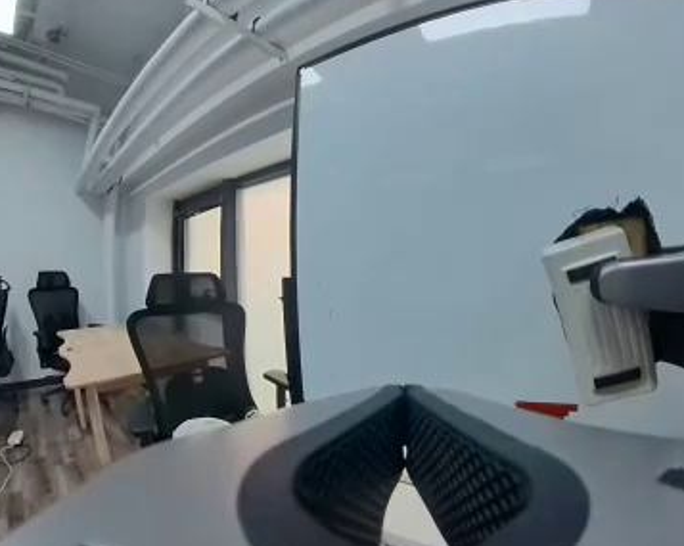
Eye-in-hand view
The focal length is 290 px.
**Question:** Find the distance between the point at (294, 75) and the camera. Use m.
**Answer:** The point at (294, 75) sits about 1.114 metres away.

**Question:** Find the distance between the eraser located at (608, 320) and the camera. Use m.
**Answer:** The eraser located at (608, 320) sits about 0.123 metres away.

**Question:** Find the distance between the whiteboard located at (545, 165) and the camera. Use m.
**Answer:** The whiteboard located at (545, 165) sits about 0.381 metres away.

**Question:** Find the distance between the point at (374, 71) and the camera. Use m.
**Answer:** The point at (374, 71) sits about 0.560 metres away.

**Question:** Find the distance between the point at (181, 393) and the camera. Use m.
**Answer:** The point at (181, 393) sits about 1.184 metres away.

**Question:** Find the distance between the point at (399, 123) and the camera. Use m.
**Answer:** The point at (399, 123) sits about 0.533 metres away.

